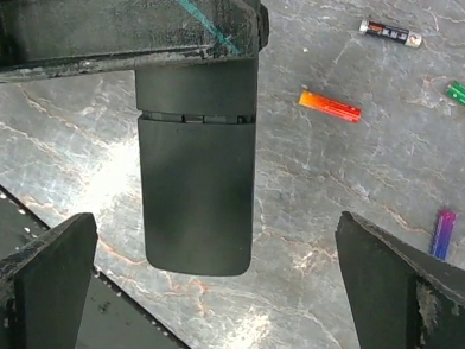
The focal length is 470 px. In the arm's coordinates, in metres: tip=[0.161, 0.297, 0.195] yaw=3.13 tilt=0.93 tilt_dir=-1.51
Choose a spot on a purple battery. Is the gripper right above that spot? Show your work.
Purple battery: at (445, 224)
Where the gripper would land: (215, 222)
Offset right in the picture ≈ 0.138 m
Offset up in the picture ≈ -0.014 m
Picture right, in the arm's axes = (cos(yaw), sin(yaw)) = (cos(3.13), sin(3.13)) = (-1.000, 0.012)
Picture up, in the arm's axes = (-sin(yaw), cos(yaw)) = (-0.012, -1.000)
Move = offset right × picture right + offset up × picture up = 0.138 × (-1.000, 0.012) + (-0.014) × (-0.012, -1.000) = (-0.138, 0.016) m
New position = tip + move = (0.161, 0.297) + (-0.138, 0.016) = (0.023, 0.313) m
Distance to move = √((-0.138)² + 0.016²) = 0.139 m
Lined up (within 0.02 m)? 0.139 ≥ 0.02, so no
